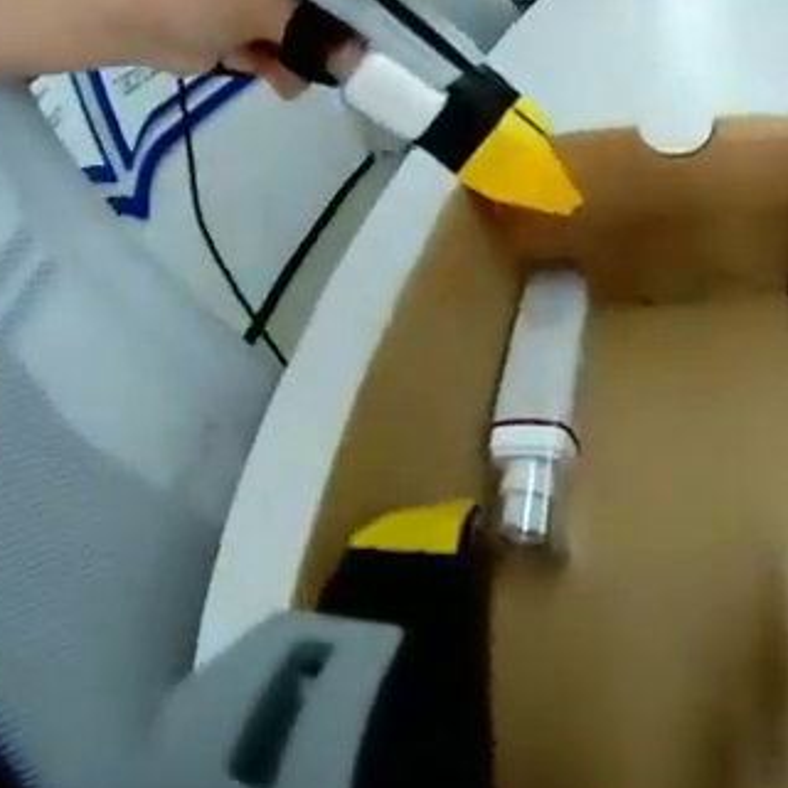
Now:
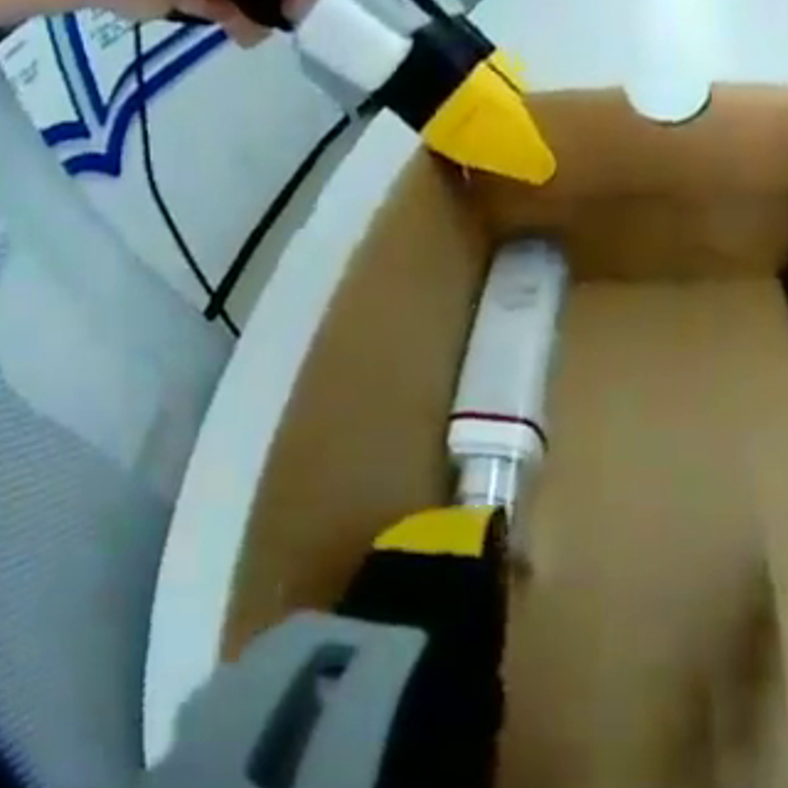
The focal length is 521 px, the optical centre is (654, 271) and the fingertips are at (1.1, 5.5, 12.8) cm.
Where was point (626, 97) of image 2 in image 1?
[639, 133]
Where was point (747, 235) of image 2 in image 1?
[757, 252]
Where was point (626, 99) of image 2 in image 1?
[639, 136]
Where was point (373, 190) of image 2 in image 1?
[417, 225]
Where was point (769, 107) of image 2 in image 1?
[767, 135]
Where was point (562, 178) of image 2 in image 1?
[586, 209]
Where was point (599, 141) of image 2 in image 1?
[617, 175]
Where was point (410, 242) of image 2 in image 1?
[451, 271]
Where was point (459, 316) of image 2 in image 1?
[498, 334]
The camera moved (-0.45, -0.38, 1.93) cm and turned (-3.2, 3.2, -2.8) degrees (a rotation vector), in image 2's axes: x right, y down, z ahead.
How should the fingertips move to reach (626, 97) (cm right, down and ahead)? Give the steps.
Match in image 1: (639, 133)
Lens distortion: small
With the camera's turn undone = (639, 133) rotated by (3.2, -3.2, 2.8) degrees = (617, 100)
Disparity in x = 617 - 626 = -9 px, too small to triangulate
Depth ≈ 16.4 cm
Right of the camera ≈ -0.9 cm
Down from the camera ≈ -5.7 cm
Offset = (right, down, depth) - fingertips = (-0.9, -5.7, 16.4) - (1.1, 5.5, 12.8) = (-2.0, -11.2, 3.6) cm
Between the fingers? no
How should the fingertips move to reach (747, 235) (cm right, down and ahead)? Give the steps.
Match in image 1: (757, 252)
Lens distortion: small
With the camera's turn undone = (757, 252) rotated by (3.2, -3.2, 2.8) degrees = (729, 227)
Disparity in x = 729 - 747 = -18 px
Pixels from centre = 729 - 654 = 75 px
Depth = (focal length × move right - pixels from centre × move ahead) / disparity = (521 × (-0.45) - 75 × 1.93) / (-18) = (-234.45 - 144.75) / (-18) = -379.2 / (-18) = 21.1 cm
Right of the camera = (x - centre x) × depth / focal length = (747 - 654) × 21.1 / 521 = 3.8 cm
Down from the camera = (y - centre y) × depth / focal length = (235 - 271) × 21.1 / 521 = -1.5 cm
Offset = (right, down, depth) - fingertips = (3.8, -1.5, 21.1) - (1.1, 5.5, 12.8) = (2.7, -7.0, 8.3) cm
Between the fingers? no
